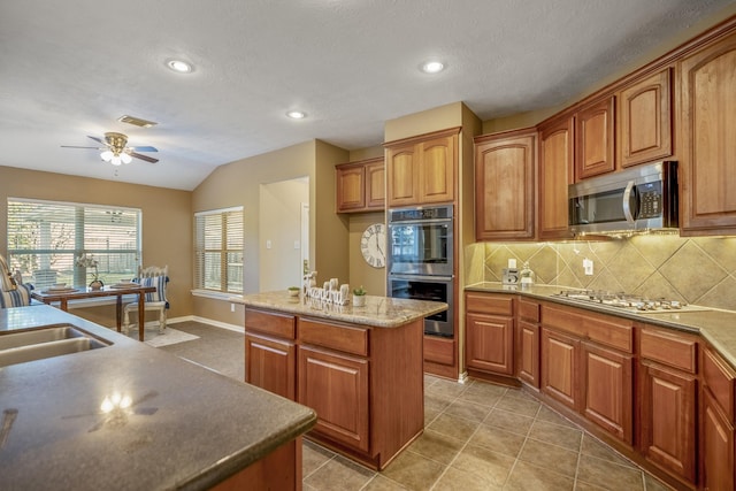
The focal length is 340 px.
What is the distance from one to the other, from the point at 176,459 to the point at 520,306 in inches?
119

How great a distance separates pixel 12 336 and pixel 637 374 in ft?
10.8

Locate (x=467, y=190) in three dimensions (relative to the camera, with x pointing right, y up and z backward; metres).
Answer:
(1.01, 0.56, -3.47)

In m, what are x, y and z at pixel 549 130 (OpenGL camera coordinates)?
(1.64, 1.04, -3.10)

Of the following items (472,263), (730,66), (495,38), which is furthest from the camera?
(472,263)

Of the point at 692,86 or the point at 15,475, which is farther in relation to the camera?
the point at 692,86

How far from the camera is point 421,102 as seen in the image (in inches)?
133

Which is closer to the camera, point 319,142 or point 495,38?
point 495,38

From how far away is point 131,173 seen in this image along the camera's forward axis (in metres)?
5.39

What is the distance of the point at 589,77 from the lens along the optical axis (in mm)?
2885

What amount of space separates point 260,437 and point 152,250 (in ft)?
20.4

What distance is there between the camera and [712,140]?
72.7 inches

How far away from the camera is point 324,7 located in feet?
6.68

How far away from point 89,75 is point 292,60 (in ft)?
5.49

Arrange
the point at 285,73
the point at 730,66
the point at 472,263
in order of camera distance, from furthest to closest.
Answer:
the point at 472,263 → the point at 285,73 → the point at 730,66

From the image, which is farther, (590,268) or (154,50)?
(590,268)

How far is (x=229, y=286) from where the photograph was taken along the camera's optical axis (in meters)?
5.88

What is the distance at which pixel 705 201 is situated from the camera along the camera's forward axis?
6.15 feet

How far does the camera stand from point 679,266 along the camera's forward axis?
2432mm

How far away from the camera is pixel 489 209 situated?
350cm

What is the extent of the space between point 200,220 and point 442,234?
4796 mm

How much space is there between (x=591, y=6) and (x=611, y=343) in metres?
2.06

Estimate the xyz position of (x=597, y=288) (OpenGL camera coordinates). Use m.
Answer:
(2.05, -0.38, -3.05)
